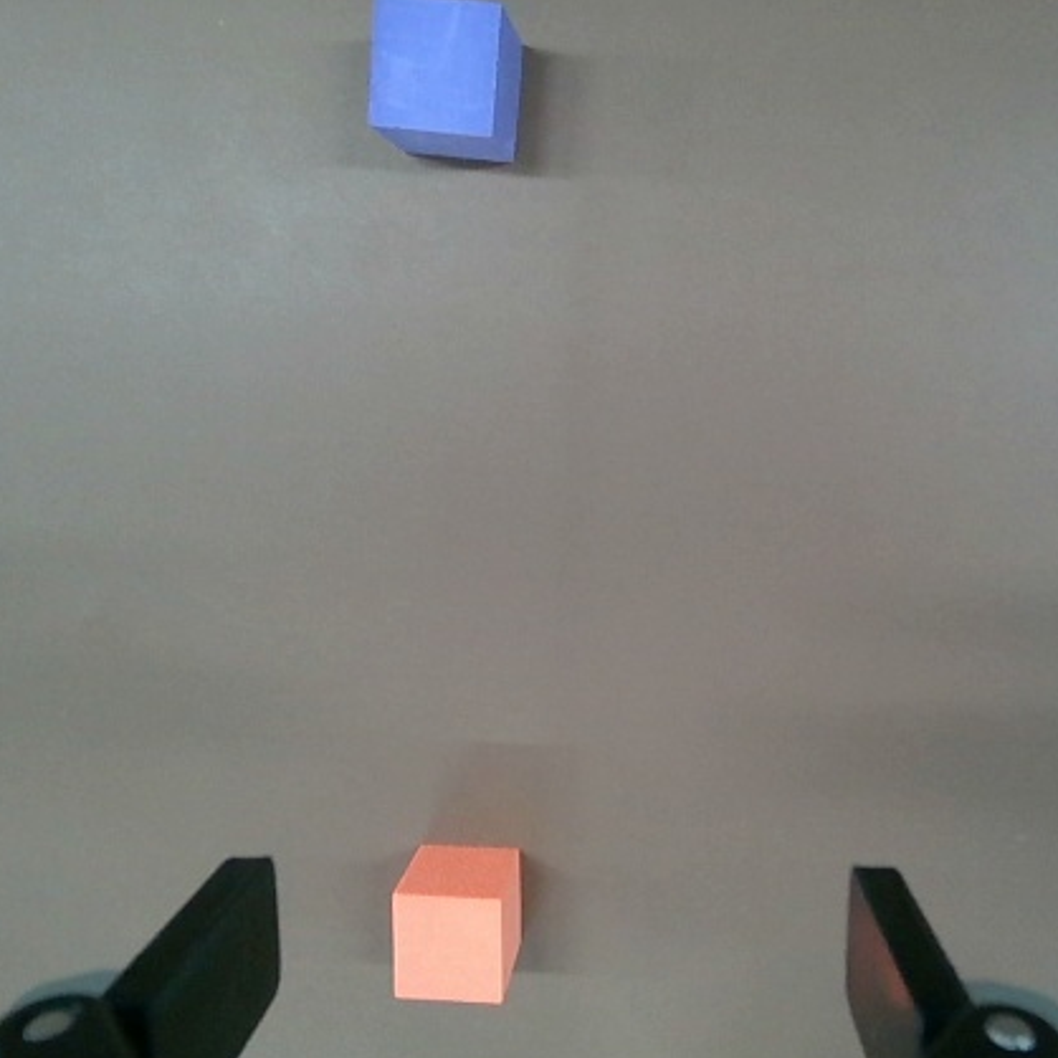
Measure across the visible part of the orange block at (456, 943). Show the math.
Real size: about 8.3 cm
Edge pixels: (456, 846), (456, 1001)
Apparent size = 1001 - 846 = 155 px
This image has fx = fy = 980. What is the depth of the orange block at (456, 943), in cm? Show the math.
Depth = focal length * real size / apparent size = 980 * 8.3 / 155 = 52.5 cm
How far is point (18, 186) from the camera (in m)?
0.53
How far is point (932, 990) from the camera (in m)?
0.12
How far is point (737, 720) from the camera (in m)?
0.56
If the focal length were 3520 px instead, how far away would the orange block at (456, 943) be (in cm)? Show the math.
Depth = focal length * real size / apparent size = 3520 * 8.3 / 155 = 188.5 cm
